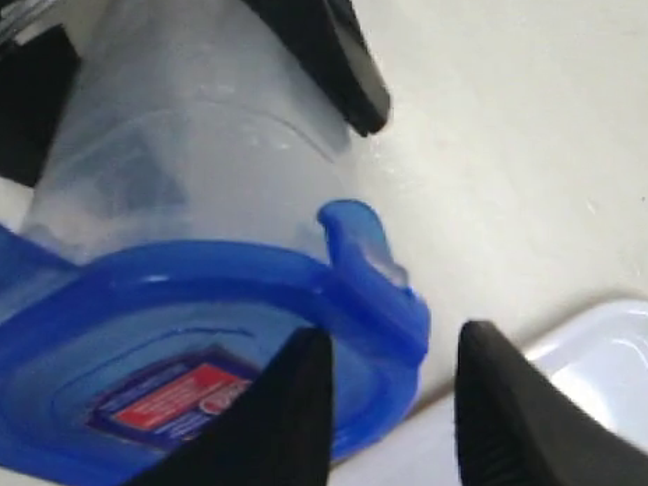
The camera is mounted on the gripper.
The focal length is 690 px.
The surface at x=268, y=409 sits 87 mm from the camera.
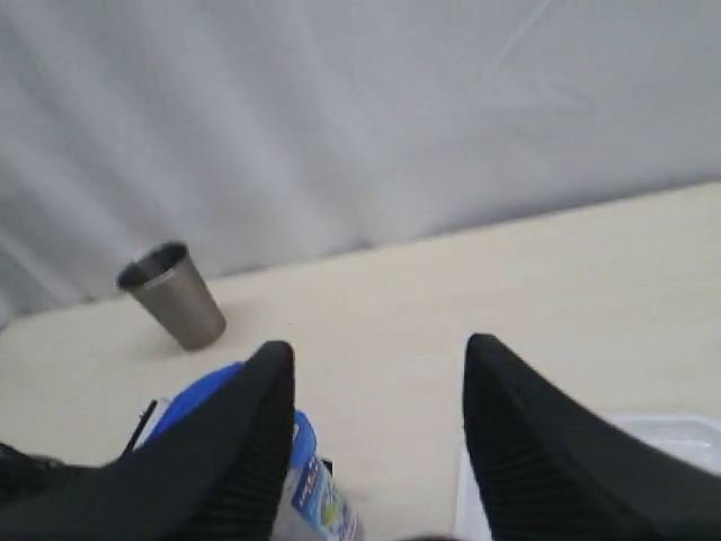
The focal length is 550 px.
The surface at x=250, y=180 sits 711 mm from the camera.
